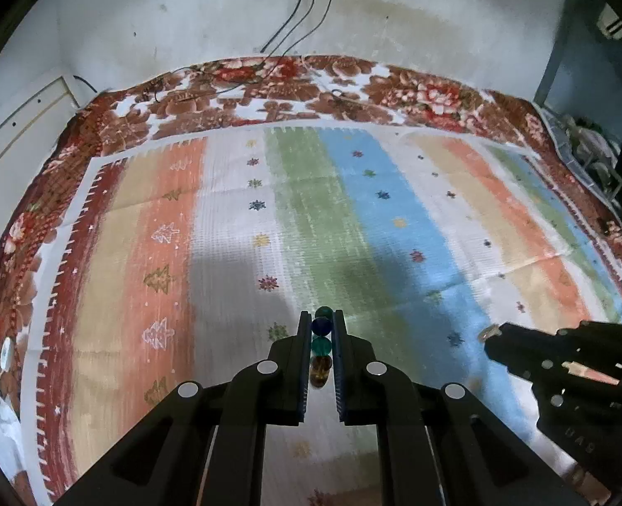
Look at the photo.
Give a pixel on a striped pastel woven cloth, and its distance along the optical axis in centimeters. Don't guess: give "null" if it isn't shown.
x=358, y=216, 35 cm
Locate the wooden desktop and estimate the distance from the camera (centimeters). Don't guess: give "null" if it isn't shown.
null
